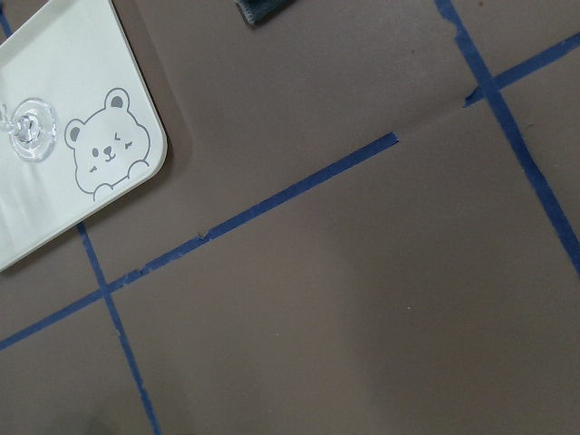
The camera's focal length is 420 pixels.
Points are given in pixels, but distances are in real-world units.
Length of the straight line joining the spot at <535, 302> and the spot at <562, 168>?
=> 0.095 m.
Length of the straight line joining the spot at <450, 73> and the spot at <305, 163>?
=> 0.129 m.
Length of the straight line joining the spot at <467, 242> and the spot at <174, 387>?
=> 0.299 m.
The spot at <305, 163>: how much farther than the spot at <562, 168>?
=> 0.065 m.
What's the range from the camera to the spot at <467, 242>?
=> 0.309 m.
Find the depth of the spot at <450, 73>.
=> 0.311 m.
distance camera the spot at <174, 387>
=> 0.405 m.
